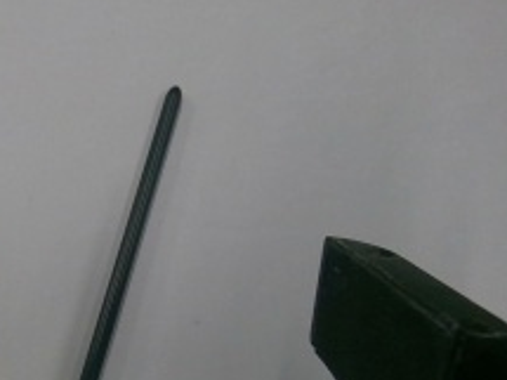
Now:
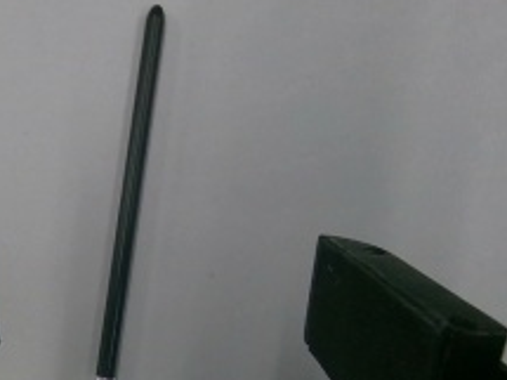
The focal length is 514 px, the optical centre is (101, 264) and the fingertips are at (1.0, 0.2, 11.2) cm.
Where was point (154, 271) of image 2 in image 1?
[145, 307]
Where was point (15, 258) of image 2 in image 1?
[12, 282]
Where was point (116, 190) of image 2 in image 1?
[120, 227]
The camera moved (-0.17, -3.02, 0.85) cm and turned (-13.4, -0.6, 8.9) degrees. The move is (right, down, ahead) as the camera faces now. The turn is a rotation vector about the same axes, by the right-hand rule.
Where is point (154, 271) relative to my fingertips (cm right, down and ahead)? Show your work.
Match in image 1: (145, 307)
Lens distortion: small
With the camera's turn undone = (145, 307) rotated by (13.4, 0.6, -8.9) degrees = (148, 179)
Shift in y = 179 - 271 = -92 px
Pixels from centre = 179 - 264 = -85 px
Depth = (focal length * move down - pixels from centre * move ahead) / shift = (514 * (-3.02) - (-85) * 0.85) / (-92) = (-1552.28 - (-72.25)) / (-92) = -1480.03 / (-92) = 16.1 cm
Right of the camera = (x - centre x) * depth / focal length = (154 - 101) * 16.1 / 514 = 1.7 cm
Down from the camera = (y - centre y) * depth / focal length = (271 - 264) * 16.1 / 514 = 0.2 cm
From the fingertips = (right, down, depth) - fingertips = (1.7, 0.2, 16.1) - (1.0, 0.2, 11.2) = (0.7, 0.0, 4.9) cm
Between the fingers? no
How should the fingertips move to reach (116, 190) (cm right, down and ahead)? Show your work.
Match in image 1: (120, 227)
Lens distortion: small
With the camera's turn undone = (120, 227) rotated by (13.4, 0.6, -8.9) degrees = (111, 99)
Shift in y = 99 - 190 = -91 px
Pixels from centre = 99 - 264 = -165 px
Depth = (focal length * move down - pixels from centre * move ahead) / shift = (514 * (-3.02) - (-165) * 0.85) / (-91) = (-1552.28 - (-140.25)) / (-91) = -1412.03 / (-91) = 15.5 cm
Right of the camera = (x - centre x) * depth / focal length = (116 - 101) * 15.5 / 514 = 0.5 cm
Down from the camera = (y - centre y) * depth / focal length = (190 - 264) * 15.5 / 514 = -2.2 cm
From the fingertips = (right, down, depth) - fingertips = (0.5, -2.2, 15.5) - (1.0, 0.2, 11.2) = (-0.5, -2.4, 4.3) cm
Between the fingers? no
